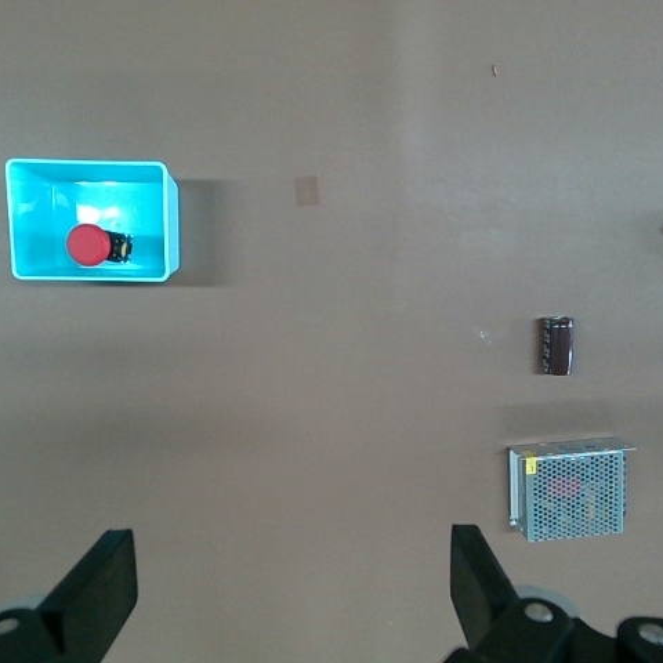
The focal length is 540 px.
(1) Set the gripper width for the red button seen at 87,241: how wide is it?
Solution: About 3.9 cm.
